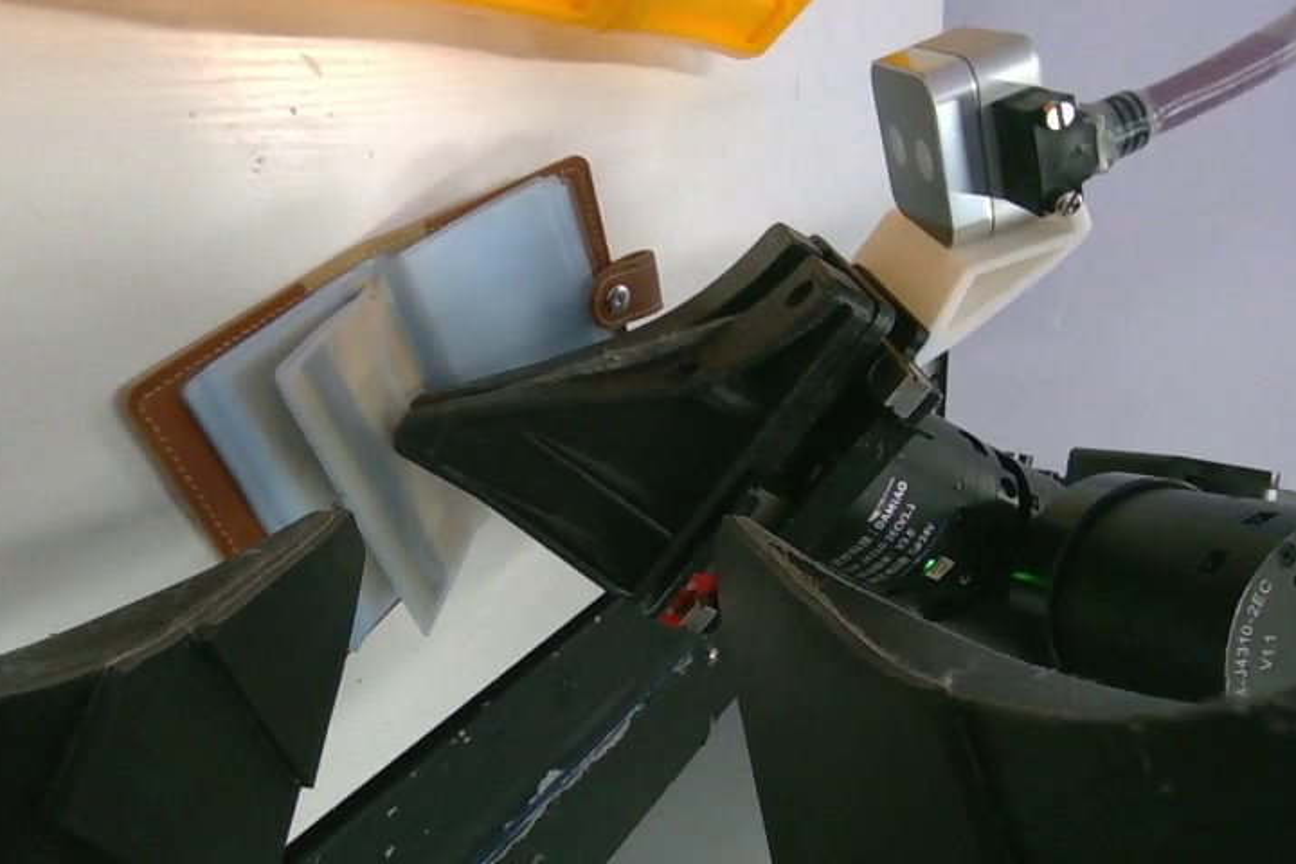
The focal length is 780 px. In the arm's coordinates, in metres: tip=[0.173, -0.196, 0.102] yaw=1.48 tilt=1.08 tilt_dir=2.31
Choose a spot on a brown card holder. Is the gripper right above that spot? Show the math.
Brown card holder: at (625, 287)
Where the gripper would land: (285, 466)
Offset right in the image ≈ 0.133 m
Offset up in the image ≈ 0.047 m
Image right, in the arm's axes = (cos(yaw), sin(yaw)) = (cos(1.48), sin(1.48)) = (0.091, 0.996)
Image up, in the arm's axes = (-sin(yaw), cos(yaw)) = (-0.996, 0.091)
Move = offset right · image right + offset up · image up = 0.133 · (0.091, 0.996) + 0.047 · (-0.996, 0.091) = (-0.035, 0.137) m
Goal = tip + move = (0.173, -0.196) + (-0.035, 0.137) = (0.138, -0.059) m
Distance to move = √((-0.035)² + 0.137²) = 0.141 m
Lined up (within 0.02 m)? 0.141 ≥ 0.02, so no
